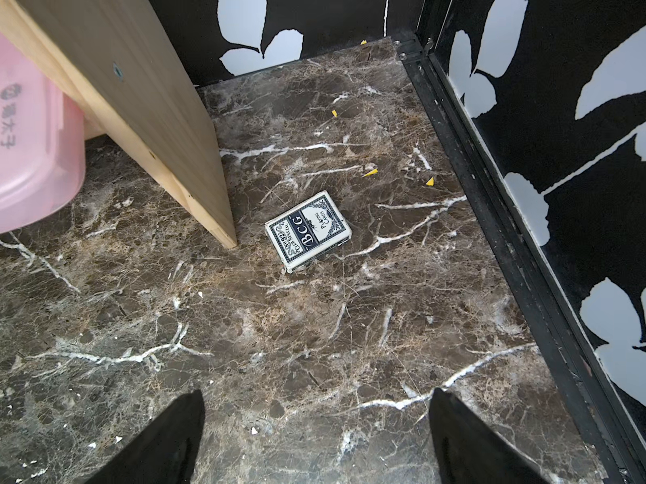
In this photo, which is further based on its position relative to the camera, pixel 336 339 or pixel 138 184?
pixel 138 184

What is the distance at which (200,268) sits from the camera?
342 mm

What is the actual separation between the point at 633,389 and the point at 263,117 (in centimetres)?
55.4

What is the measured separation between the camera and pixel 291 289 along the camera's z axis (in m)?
0.329

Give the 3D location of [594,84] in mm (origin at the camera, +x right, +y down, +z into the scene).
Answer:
(270, -146, 286)

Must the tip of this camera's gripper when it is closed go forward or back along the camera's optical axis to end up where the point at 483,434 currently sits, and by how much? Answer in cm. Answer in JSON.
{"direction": "back", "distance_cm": 2.2}

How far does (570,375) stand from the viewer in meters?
0.300

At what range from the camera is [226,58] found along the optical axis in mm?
446

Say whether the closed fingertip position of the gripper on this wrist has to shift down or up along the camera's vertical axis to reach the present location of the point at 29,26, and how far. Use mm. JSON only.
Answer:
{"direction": "up", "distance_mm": 137}

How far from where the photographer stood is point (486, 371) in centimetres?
29.3

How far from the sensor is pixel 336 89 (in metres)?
0.433

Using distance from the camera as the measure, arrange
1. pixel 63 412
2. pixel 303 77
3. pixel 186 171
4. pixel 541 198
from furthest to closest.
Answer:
pixel 303 77 → pixel 541 198 → pixel 63 412 → pixel 186 171

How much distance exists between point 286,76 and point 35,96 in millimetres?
375

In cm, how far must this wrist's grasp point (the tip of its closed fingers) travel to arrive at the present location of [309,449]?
22.8

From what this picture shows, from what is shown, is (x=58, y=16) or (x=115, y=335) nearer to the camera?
(x=58, y=16)

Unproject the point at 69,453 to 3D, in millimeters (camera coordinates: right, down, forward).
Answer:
(-274, 213, 276)

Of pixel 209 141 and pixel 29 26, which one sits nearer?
pixel 29 26

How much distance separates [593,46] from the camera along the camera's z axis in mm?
279

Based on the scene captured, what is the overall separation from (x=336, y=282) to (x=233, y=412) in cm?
17.4

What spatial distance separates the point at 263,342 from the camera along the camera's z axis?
30.8 centimetres

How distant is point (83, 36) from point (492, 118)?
0.477m

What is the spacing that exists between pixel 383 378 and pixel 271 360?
4.92 inches

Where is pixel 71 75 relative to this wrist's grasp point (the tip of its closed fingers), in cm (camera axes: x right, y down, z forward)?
(-12.0, -12.9, 3.6)

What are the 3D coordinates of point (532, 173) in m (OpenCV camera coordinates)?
(0.277, -0.085, 0.374)

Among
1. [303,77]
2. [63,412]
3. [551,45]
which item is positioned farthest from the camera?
[303,77]

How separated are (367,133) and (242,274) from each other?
25.8cm

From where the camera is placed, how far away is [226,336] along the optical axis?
31.2 cm
